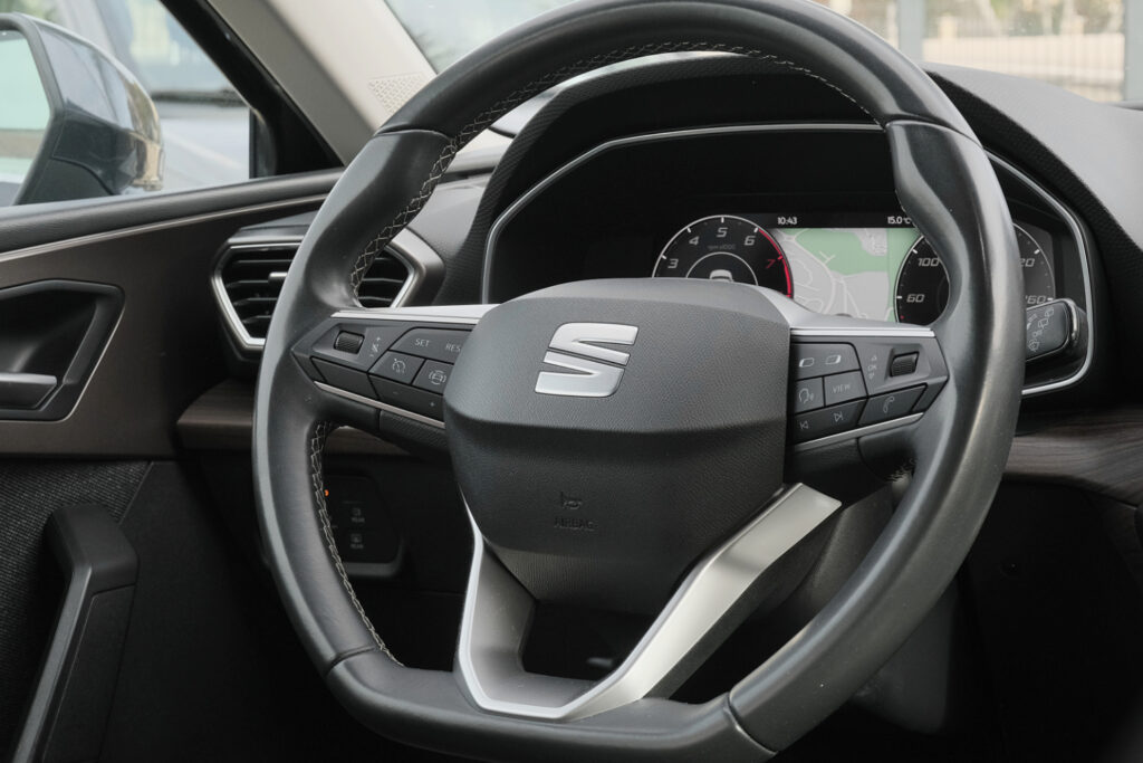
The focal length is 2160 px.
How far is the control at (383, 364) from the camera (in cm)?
100.8
